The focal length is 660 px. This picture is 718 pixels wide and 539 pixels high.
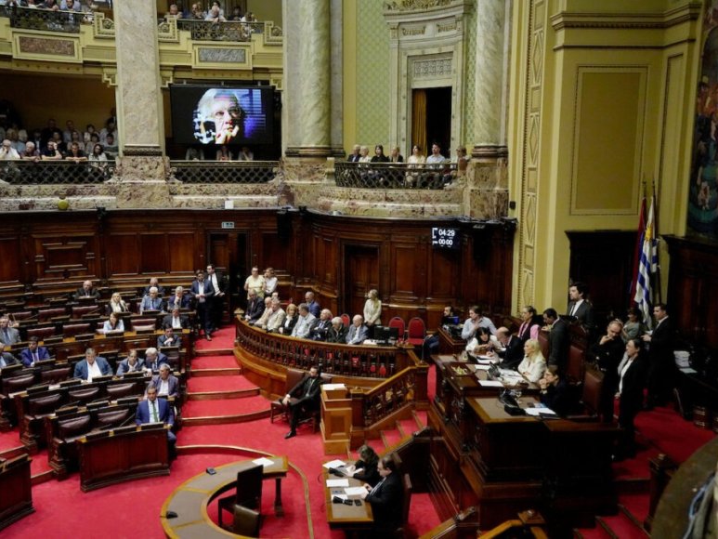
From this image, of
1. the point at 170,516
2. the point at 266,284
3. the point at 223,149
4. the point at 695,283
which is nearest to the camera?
the point at 170,516

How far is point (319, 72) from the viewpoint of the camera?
15874 mm

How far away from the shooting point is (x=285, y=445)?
10093 millimetres

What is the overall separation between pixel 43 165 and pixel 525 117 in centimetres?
1113

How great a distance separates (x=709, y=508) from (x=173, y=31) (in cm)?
1786

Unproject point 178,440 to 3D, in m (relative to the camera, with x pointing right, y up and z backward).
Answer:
(-2.79, -2.65, -10.24)

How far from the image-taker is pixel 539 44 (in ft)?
35.2

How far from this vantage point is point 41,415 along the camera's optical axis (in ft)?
31.6

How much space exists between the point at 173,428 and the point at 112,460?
134 cm

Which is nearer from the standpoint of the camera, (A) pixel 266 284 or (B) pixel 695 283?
(B) pixel 695 283

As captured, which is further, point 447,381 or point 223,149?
point 223,149

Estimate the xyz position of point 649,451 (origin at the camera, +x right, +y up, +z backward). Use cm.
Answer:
(319, -199, -727)

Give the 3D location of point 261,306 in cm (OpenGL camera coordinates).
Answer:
(-198, -75, -1344)

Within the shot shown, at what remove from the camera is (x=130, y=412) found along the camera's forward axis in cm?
969

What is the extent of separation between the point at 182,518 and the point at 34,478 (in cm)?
293

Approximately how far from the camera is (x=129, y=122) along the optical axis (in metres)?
16.1

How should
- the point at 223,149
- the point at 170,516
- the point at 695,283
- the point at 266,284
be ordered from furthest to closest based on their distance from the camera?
the point at 223,149 > the point at 266,284 > the point at 695,283 > the point at 170,516

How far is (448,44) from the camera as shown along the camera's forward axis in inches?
594

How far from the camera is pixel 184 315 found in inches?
539

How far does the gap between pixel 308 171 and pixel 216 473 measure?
31.8 ft

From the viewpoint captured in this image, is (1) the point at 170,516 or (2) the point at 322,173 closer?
(1) the point at 170,516

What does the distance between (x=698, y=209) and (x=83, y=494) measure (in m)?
9.25

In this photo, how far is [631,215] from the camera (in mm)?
10323
